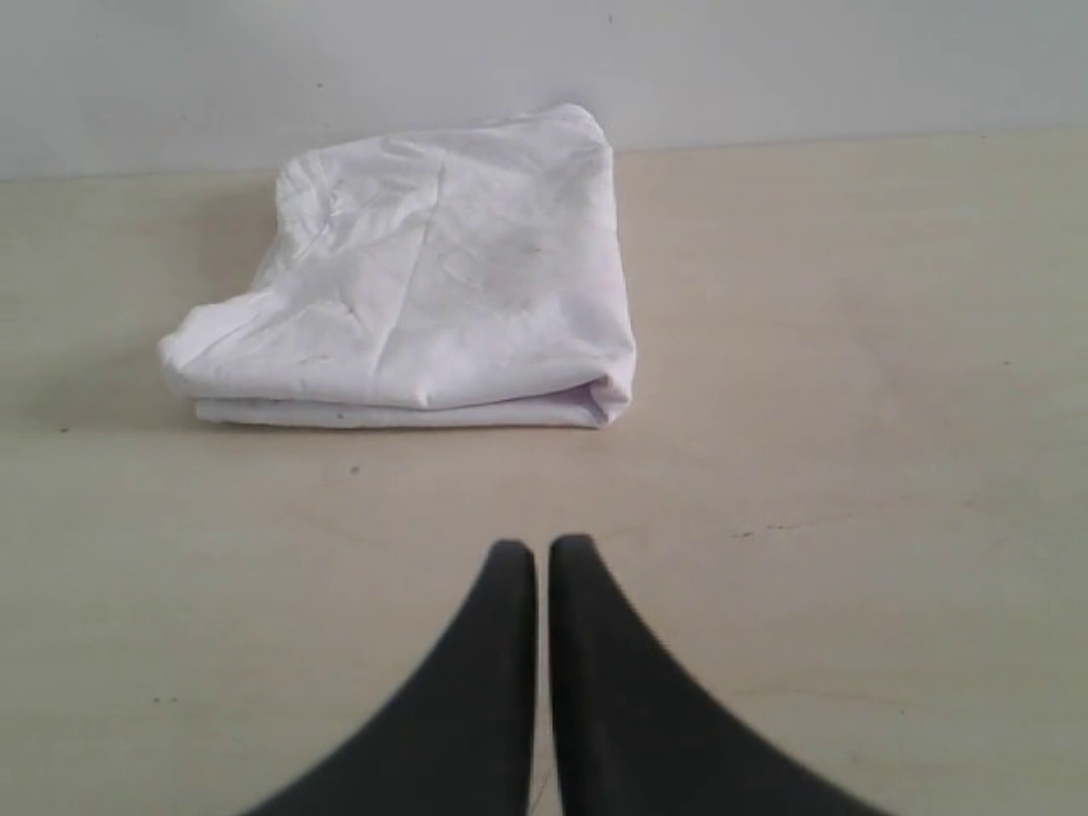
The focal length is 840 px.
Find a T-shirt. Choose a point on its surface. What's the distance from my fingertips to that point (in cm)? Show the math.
Where the fingertips would meet: pixel (551, 611), depth ≈ 12.0 cm
T-shirt: pixel (417, 281), depth ≈ 47.0 cm
Ahead = object depth − fingertip depth = 47.0 − 12.0 = 35.0 cm
Right of the fingertips ≈ -7.1 cm
Down from the fingertips ≈ -8.7 cm
Total distance = √(ahead² + right² + down²) = √(35.0² + (-7.1)² + (-8.7)²) = 36.8 cm
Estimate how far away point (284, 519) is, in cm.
37.2
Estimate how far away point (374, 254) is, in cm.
49.5
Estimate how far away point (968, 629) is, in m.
0.298
